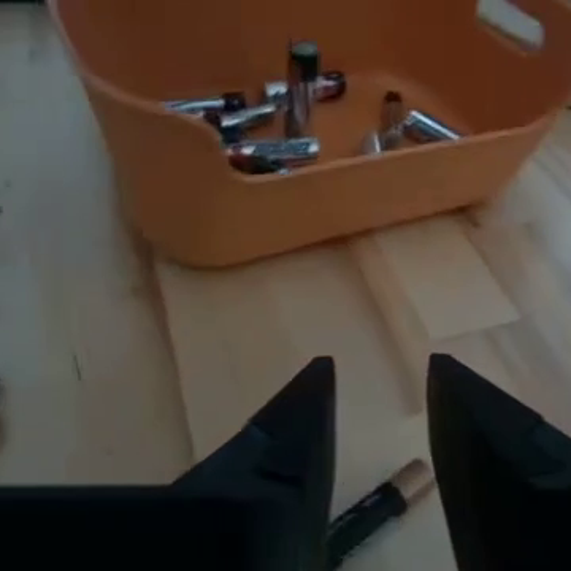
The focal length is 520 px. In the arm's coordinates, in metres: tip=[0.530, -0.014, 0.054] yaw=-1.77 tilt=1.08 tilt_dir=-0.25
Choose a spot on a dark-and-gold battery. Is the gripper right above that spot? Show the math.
Dark-and-gold battery: pixel (376, 503)
Where the gripper would land: (335, 486)
Offset right in the picture ≈ 0.011 m
Offset up in the picture ≈ -0.007 m
Picture right, in the arm's axes = (cos(yaw), sin(yaw)) = (cos(-1.77), sin(-1.77)) = (-0.198, -0.980)
Picture up, in the arm's axes = (-sin(yaw), cos(yaw)) = (0.980, -0.198)
Move = offset right · picture right + offset up · picture up = 0.011 · (-0.198, -0.980) + (-0.007) · (0.980, -0.198) = (-0.009, -0.009) m
New position = tip + move = (0.530, -0.014) + (-0.009, -0.009) = (0.521, -0.023) m
Length of the move = √((-0.009)² + (-0.009)²) = 0.013 m
Lined up (within 0.02 m)? 0.013 < 0.02, so yes
